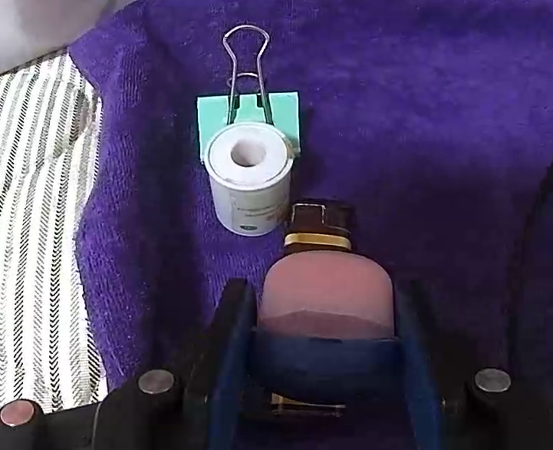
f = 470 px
Q: Compute the depth of the spot at column 86, row 126 in camera coordinates. Round it.
A: 21cm
Q: Compute the depth of the spot at column 507, row 182 in camera coordinates. Round it.
A: 19cm
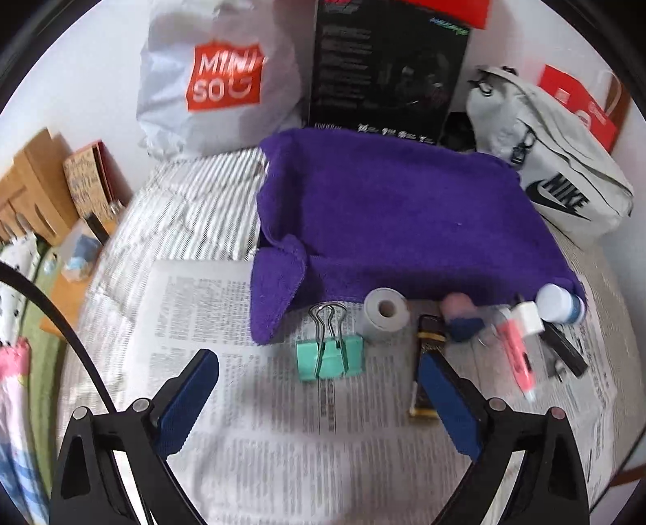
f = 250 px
Q: Compute the depth of the spot at column 381, row 225 in camera coordinates. Round it.
A: 23cm
Q: Compute the depth of the spot at column 156, row 232 in camera coordinates. Round it.
A: 22cm
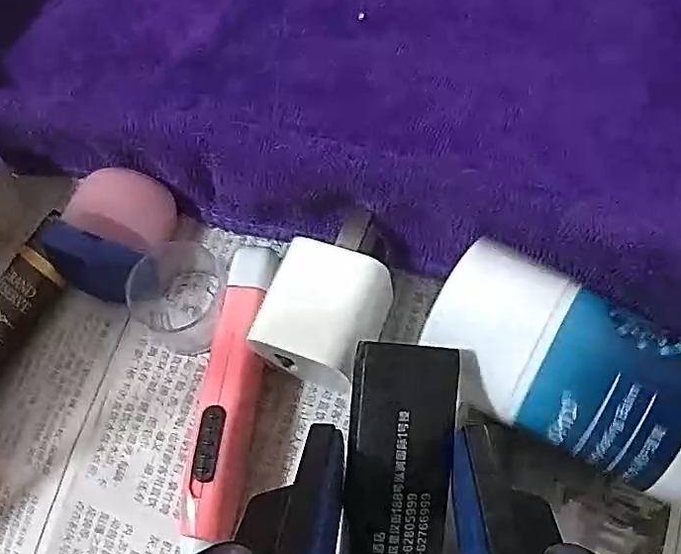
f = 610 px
Q: Compute the depth of the spot at column 643, row 498 in camera coordinates. Round it.
A: 13cm
Q: Compute the depth of the spot at column 15, row 211 in camera coordinates. Round it.
A: 20cm
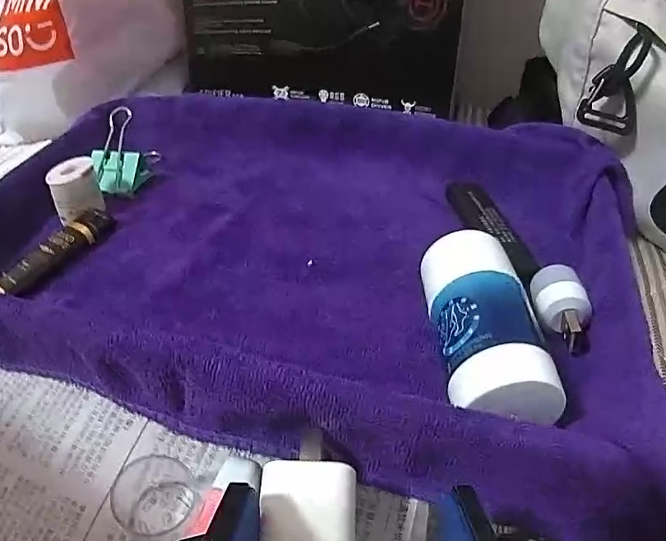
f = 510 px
Q: Compute the depth of the spot at column 392, row 127 in camera coordinates. Round it.
A: 29cm
Q: Compute the depth of the spot at column 25, row 327 in camera coordinates. Round it.
A: 16cm
